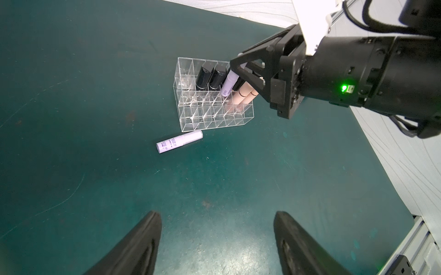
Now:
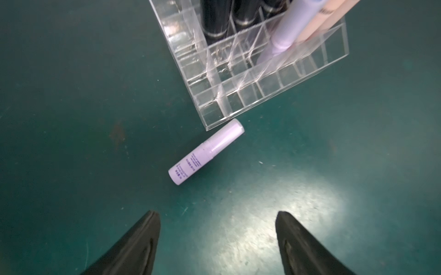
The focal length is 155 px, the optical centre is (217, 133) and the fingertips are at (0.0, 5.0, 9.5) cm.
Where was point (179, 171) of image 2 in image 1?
[164, 144]
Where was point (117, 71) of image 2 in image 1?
[142, 86]
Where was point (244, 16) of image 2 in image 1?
[213, 85]
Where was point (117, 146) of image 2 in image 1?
[128, 123]
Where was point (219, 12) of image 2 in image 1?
[204, 80]
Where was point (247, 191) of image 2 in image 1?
[196, 171]
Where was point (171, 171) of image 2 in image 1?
[158, 143]
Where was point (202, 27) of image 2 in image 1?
[195, 82]
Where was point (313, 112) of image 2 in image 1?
[239, 141]
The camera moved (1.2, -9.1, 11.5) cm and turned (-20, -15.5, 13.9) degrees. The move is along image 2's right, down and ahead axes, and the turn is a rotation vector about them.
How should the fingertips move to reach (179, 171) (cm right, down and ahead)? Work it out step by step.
In image 1: (164, 144)
Lens distortion: small
Corrected for the turn = (164, 144) rotated by (20, 15.5, -13.9) degrees = (205, 97)
Disparity in y = 97 - 171 = -74 px
Pixels from centre = 97 - 133 = -36 px
Depth = (focal length * move down - pixels from centre * move ahead) / disparity = (155 * (-9.1) - (-36) * 11.5) / (-74) = (-1410.5 - (-414)) / (-74) = -996.5 / (-74) = 13.5 cm
Right of the camera: about -3.3 cm
Down from the camera: about 3.1 cm
Offset = (right, down, depth) - fingertips = (-3.3, 3.1, 13.5) - (0.0, 5.0, 9.5) = (-3.3, -1.9, 4.0) cm
Between the fingers? no
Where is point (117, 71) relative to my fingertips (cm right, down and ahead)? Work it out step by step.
In image 1: (142, 86)
Lens distortion: small
Corrected for the turn = (142, 86) rotated by (20, 15.5, -13.9) degrees = (165, 44)
Disparity in x = 165 - 117 = 48 px
Pixels from centre = 165 - 217 = -52 px
Depth = (focal length * move right - pixels from centre * move ahead) / disparity = (155 * 1.2 - (-52) * 11.5) / 48 = (186 - (-598)) / 48 = 784 / 48 = 16.3 cm
Right of the camera: about -10.6 cm
Down from the camera: about -6.1 cm
Offset = (right, down, depth) - fingertips = (-10.6, -6.1, 16.3) - (0.0, 5.0, 9.5) = (-10.6, -11.1, 6.8) cm
Between the fingers? no
